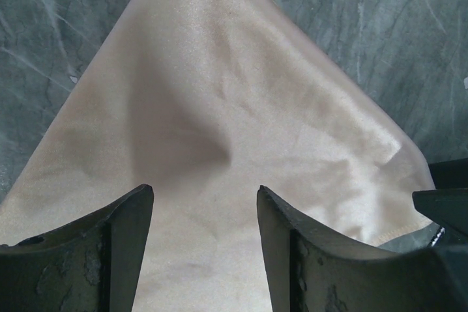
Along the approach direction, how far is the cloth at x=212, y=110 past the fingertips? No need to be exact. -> 0.04 m along the approach axis.
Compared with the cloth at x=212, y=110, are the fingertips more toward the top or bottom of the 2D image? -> The fingertips are closer to the bottom edge than the cloth at x=212, y=110.
